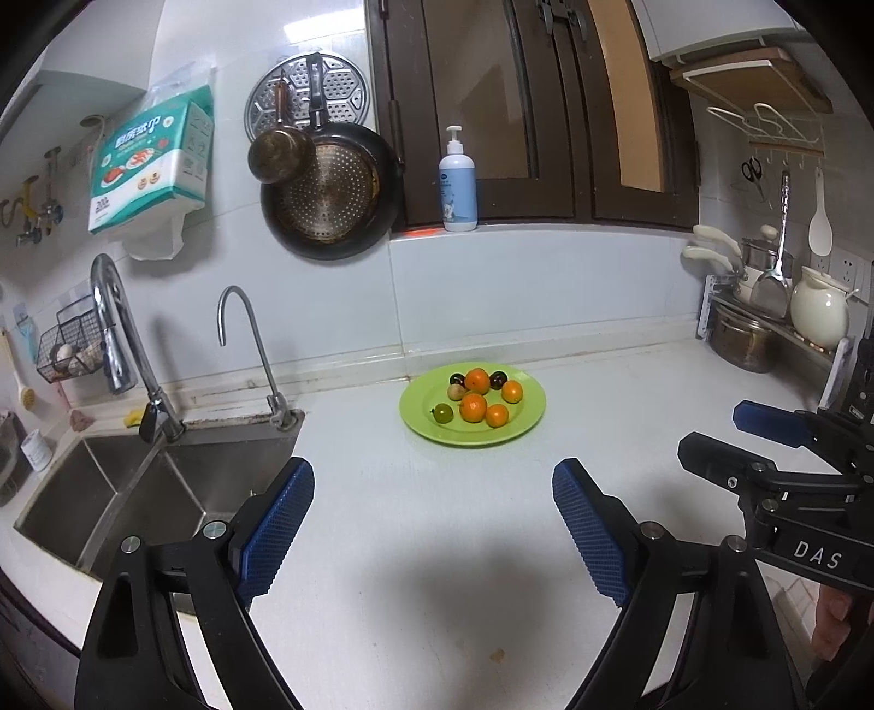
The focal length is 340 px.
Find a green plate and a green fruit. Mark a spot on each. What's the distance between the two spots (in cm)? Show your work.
Green plate: at (525, 424), depth ~ 43.5 cm
Green fruit: at (441, 414), depth ~ 46.5 cm
Gap across the image ~ 11.2 cm
Depth gap = 46.5 - 43.5 = 3.0 cm
Total distance = sqrt(gap across the image**2 + depth gap**2) = sqrt(11.2**2 + 3.0**2) = 11.6 cm
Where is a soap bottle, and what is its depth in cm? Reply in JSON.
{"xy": [458, 181], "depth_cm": 47.6}
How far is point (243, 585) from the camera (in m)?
0.058
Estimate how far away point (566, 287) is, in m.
0.575
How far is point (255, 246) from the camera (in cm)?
47.9
